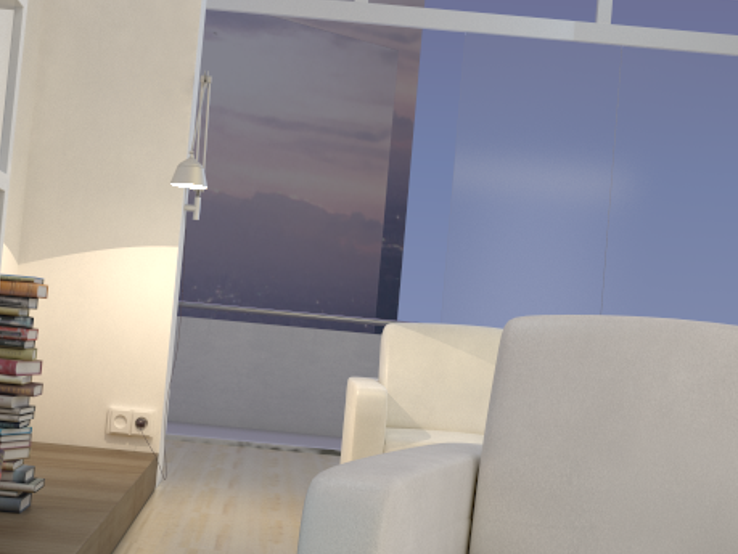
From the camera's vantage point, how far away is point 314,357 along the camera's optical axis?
1007cm

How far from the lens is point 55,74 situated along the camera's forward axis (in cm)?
633

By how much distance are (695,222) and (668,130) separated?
0.60 metres

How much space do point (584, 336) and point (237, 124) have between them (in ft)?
40.1

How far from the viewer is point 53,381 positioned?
6281 mm

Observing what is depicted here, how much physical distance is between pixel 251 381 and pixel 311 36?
6236mm

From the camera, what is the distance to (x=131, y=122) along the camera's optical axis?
635 centimetres

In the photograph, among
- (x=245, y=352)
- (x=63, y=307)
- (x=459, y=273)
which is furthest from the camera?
(x=245, y=352)

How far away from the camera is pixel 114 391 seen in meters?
6.30

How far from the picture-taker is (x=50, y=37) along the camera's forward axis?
6331 millimetres

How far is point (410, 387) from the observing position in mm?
6396

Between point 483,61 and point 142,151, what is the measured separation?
336cm

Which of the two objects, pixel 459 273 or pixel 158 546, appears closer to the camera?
pixel 158 546

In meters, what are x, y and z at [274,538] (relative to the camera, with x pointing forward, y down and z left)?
(5.23, 0.96, 0.35)

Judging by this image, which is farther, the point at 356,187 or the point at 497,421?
the point at 356,187

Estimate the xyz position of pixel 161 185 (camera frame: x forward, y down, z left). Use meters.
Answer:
(6.34, -0.41, 0.93)

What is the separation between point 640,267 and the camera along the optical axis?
9.13 meters

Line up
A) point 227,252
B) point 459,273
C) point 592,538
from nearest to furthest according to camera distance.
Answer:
1. point 592,538
2. point 459,273
3. point 227,252

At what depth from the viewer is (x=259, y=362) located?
10.0 metres

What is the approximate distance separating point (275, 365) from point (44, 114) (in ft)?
13.3

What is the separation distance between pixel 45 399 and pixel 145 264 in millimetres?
748

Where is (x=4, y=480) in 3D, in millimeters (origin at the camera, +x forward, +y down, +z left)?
(4160, 605, 1079)
